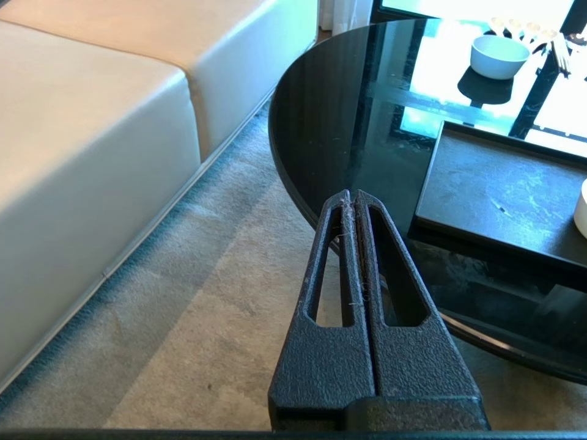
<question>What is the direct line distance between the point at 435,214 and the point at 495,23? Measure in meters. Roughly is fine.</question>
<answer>0.77</answer>
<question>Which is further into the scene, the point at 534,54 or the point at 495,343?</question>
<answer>point at 534,54</answer>
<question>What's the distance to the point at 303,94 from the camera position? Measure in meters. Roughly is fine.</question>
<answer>0.72</answer>
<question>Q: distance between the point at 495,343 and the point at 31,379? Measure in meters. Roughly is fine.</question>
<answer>0.86</answer>
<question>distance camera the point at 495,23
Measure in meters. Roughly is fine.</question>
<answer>1.00</answer>
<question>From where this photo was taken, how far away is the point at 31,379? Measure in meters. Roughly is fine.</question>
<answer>0.81</answer>
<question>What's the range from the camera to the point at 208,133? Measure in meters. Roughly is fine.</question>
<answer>1.04</answer>
